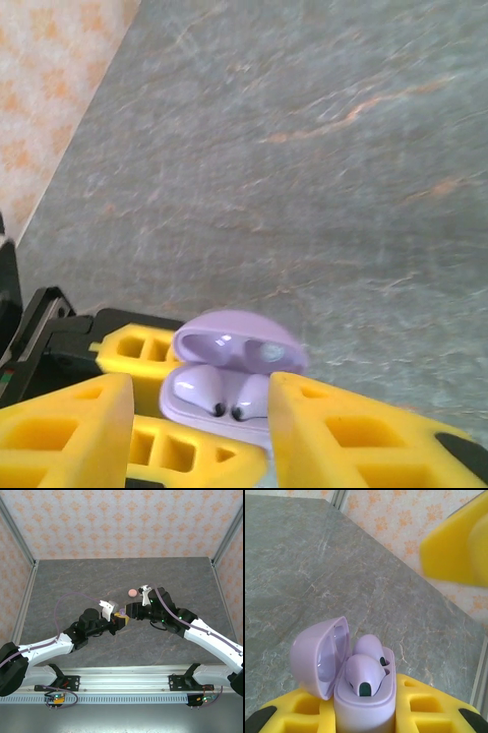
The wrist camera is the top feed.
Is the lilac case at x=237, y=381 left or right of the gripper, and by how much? 1.3 cm to the right
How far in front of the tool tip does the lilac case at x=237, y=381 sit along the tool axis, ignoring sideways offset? approx. 3.3 cm
